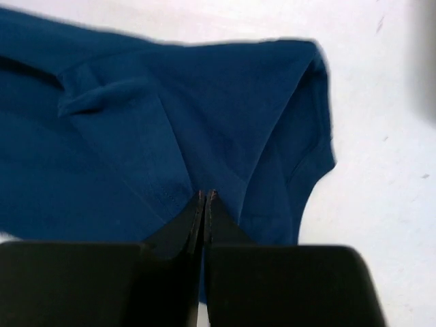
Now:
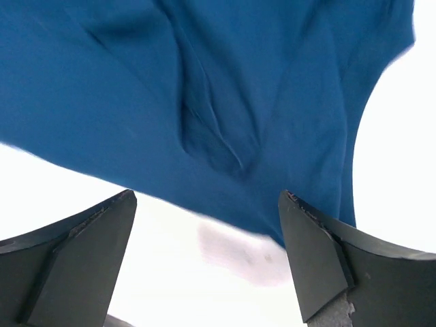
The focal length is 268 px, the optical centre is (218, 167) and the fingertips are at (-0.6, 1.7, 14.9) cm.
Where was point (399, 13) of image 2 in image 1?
[322, 145]
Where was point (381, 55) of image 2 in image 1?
[312, 173]
